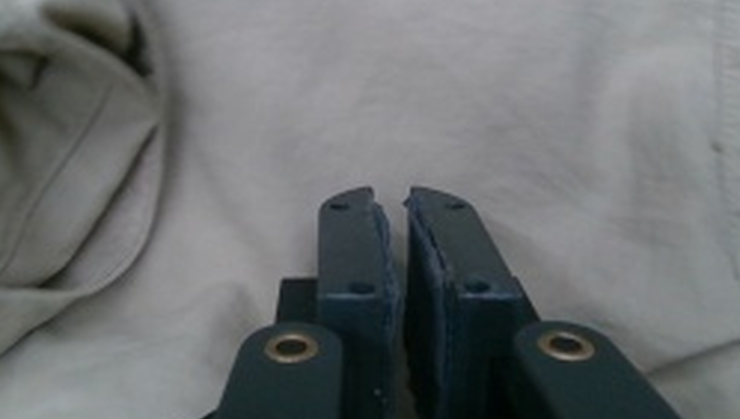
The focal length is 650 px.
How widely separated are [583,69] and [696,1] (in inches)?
1.04

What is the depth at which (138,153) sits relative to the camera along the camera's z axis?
0.133m

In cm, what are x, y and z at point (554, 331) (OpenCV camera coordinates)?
(2.0, 1.4, 7.4)

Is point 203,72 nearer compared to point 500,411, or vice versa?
point 500,411

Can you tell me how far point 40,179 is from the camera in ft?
0.418

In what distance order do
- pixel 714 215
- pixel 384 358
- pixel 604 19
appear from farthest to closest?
pixel 604 19, pixel 714 215, pixel 384 358

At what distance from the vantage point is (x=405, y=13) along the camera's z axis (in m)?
0.134

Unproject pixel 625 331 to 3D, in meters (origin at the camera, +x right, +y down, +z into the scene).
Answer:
(0.038, 0.018, 0.100)

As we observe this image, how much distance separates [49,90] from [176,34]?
0.032m

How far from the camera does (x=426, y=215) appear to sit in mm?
95

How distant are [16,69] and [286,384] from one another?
0.333ft

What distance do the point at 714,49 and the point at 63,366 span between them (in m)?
0.133

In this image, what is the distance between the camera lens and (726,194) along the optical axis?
0.105 meters

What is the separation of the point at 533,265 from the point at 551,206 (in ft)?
0.039

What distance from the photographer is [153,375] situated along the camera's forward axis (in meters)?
0.111

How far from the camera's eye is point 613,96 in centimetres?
11.9

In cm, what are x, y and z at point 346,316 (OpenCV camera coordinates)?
(-0.3, 1.3, 7.6)

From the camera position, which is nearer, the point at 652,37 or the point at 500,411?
the point at 500,411

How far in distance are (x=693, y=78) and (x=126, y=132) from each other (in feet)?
0.356

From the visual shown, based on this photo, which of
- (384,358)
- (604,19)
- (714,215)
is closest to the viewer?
(384,358)

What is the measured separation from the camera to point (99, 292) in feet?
0.416

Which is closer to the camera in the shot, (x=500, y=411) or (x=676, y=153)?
(x=500, y=411)

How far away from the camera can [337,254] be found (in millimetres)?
85
